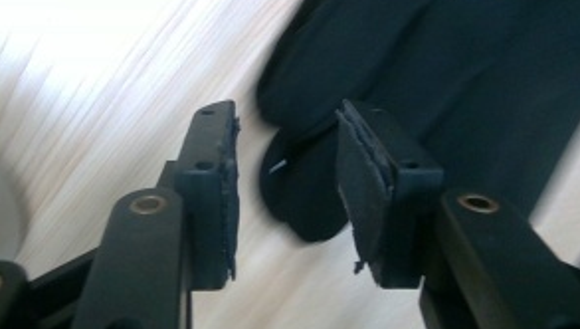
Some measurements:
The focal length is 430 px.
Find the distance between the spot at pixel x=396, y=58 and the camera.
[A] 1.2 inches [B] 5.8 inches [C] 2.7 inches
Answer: B
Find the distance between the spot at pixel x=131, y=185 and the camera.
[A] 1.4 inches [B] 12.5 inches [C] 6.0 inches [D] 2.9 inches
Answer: C
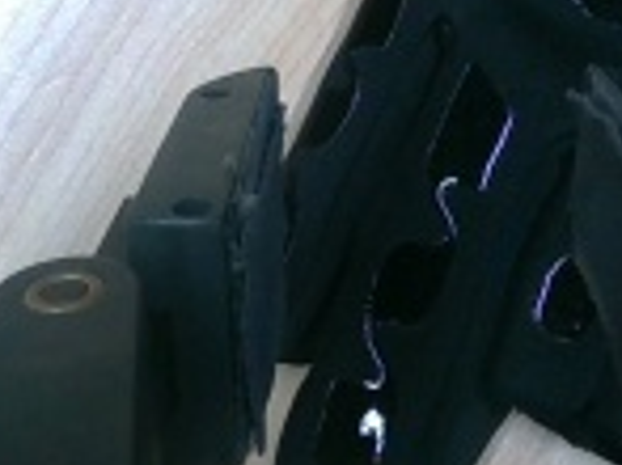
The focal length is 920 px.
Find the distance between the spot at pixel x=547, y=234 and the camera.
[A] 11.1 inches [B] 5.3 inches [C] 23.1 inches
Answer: B
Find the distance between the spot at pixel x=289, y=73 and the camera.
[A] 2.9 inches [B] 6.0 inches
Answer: B
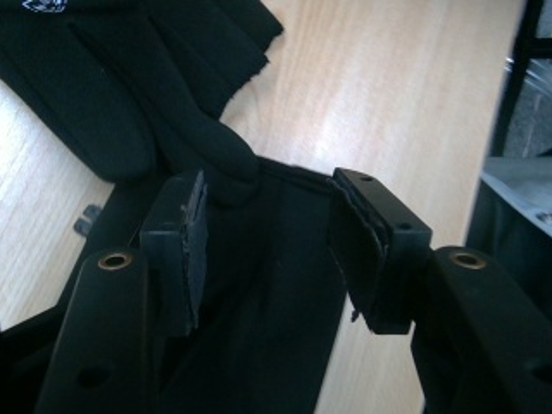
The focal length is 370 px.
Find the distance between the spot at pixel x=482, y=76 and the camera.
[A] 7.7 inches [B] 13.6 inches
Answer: A
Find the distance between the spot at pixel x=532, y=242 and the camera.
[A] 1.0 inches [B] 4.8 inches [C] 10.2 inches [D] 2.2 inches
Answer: C
